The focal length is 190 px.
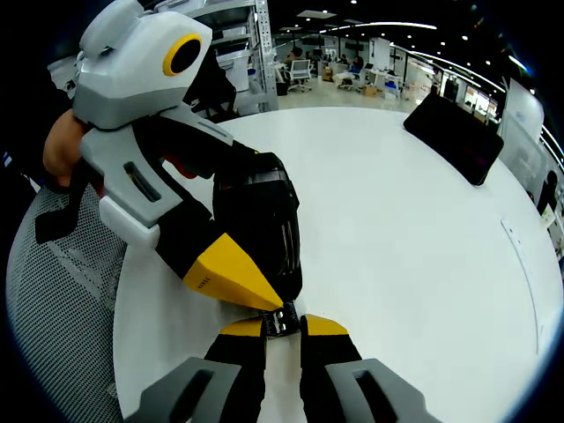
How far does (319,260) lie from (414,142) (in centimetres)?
32.6

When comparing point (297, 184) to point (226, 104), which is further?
point (226, 104)

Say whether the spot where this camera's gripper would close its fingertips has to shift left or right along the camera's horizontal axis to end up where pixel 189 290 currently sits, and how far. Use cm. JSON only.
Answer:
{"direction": "left", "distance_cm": 9.2}

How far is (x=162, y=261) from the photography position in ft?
0.554

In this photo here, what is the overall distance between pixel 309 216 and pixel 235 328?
129 mm

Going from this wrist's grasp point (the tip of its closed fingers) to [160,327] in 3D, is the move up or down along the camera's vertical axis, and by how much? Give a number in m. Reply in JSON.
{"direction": "down", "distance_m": 0.033}

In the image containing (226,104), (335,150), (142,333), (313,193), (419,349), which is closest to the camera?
(419,349)

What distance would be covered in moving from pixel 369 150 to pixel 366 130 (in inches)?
3.39

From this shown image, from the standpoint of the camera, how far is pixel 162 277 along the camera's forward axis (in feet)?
0.515

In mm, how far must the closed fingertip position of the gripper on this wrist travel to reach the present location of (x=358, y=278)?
60

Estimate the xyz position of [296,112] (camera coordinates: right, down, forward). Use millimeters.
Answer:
(30, -271, 395)

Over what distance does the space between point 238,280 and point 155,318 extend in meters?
0.126

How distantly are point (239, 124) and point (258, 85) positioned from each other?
0.837 meters

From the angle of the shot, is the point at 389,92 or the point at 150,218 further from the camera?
the point at 389,92

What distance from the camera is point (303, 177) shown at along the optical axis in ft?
0.735

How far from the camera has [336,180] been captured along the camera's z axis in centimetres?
21.4

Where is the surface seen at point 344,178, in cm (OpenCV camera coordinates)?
(7.3, -5.5, 21.5)

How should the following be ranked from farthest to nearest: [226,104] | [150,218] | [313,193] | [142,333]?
1. [226,104]
2. [313,193]
3. [142,333]
4. [150,218]

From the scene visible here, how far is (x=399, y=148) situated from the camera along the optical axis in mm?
260

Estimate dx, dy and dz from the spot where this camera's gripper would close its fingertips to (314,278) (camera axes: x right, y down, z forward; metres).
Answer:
(0.020, -0.018, 0.018)

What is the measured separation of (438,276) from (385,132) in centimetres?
29.7

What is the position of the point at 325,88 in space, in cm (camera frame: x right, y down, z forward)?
(89.0, -291.8, 318.2)

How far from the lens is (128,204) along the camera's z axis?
61 millimetres

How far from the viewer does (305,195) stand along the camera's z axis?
20.5 centimetres

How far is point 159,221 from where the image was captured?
7.0 cm

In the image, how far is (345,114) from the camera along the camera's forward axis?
0.371 m
